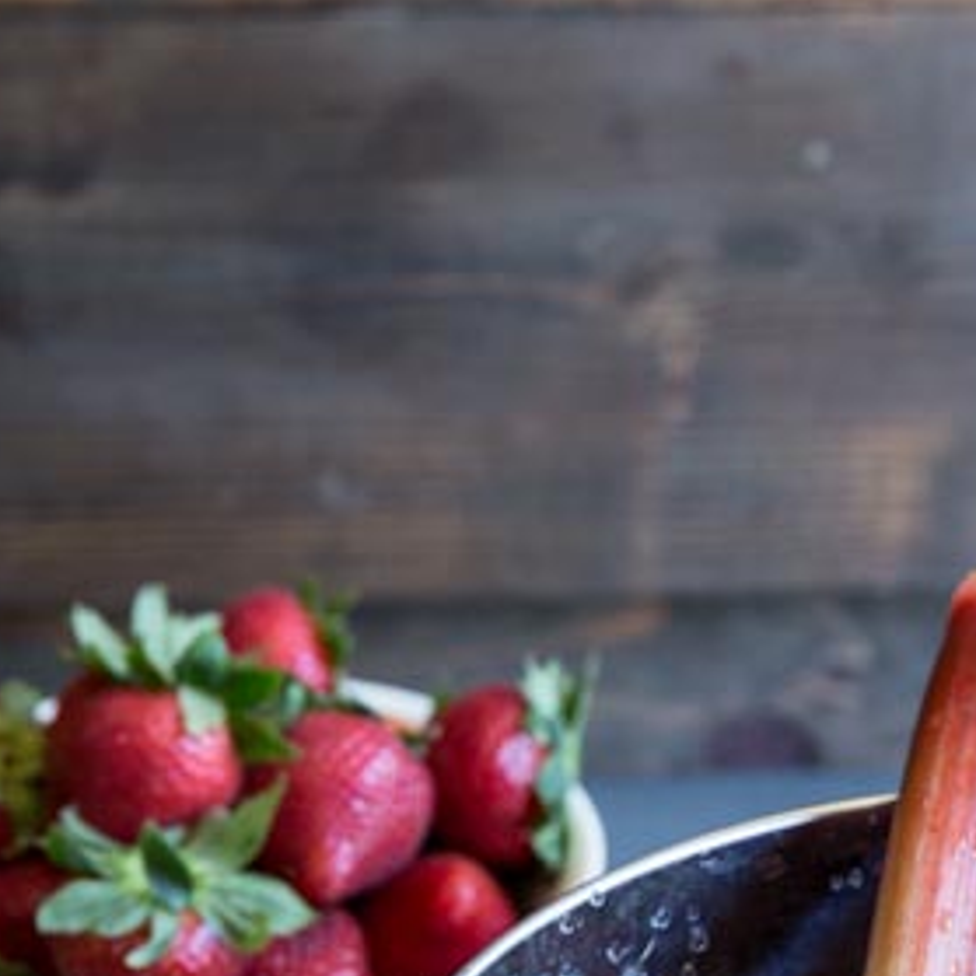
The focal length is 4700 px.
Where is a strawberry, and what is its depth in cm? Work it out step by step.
Position in the image: (162, 911)
Endpoints: (54, 953), (278, 879)
Size in pixels = sqrt((278 - 54)^2 + (953 - 879)^2) = 236 px
Physical size ≈ 4.2 cm
Distance = focal length * physical size / size in pixels = 4700 * 4.2 / 236 = 83.6 cm
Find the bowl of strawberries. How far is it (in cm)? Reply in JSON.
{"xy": [208, 907], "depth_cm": 84.9}
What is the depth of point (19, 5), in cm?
111.8
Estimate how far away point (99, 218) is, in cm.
114.3
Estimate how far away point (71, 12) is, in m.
1.121
